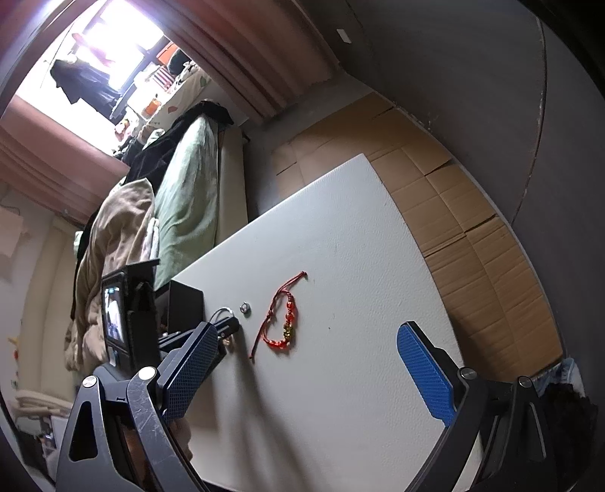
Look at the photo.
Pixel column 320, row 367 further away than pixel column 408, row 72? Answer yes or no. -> no
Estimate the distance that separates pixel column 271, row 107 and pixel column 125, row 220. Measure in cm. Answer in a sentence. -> Measured in 3D, the distance from pixel column 271, row 107 to pixel column 125, row 220 is 117.4cm.
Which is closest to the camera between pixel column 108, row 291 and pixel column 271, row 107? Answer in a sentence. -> Between pixel column 108, row 291 and pixel column 271, row 107, the one closer to the camera is pixel column 108, row 291.
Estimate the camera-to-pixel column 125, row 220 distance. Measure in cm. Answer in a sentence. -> Pixel column 125, row 220 appears at a camera distance of 55.9cm.
